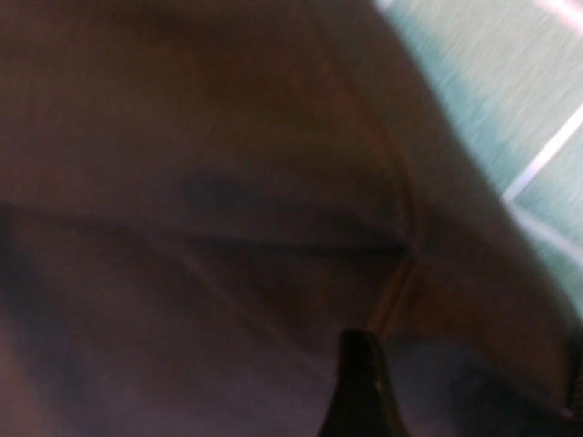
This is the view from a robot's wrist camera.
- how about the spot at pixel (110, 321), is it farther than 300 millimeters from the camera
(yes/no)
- no
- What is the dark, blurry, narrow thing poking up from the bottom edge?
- Probably a gripper fingertip
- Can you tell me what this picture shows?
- It is a blurry close-up of dark brown fabric with a seam and folds, next to a pale green surface with light lines, and a dark gripper tip pokes in at the bottom.
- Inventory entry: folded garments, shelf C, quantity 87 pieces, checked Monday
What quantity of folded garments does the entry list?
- The entry lists 87 pieces.
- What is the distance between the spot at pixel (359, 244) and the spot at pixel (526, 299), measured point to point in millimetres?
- The estimated distance from the spot at pixel (526, 299) to the spot at pixel (359, 244) is 37 millimeters.
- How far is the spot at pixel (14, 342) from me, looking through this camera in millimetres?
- The camera sees the spot at pixel (14, 342) at a depth of 140 millimeters.
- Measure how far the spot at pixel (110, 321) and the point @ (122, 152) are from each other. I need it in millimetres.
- The distance from the spot at pixel (110, 321) to the point @ (122, 152) is 44 millimeters.
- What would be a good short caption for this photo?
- Close-up of seamed fabric
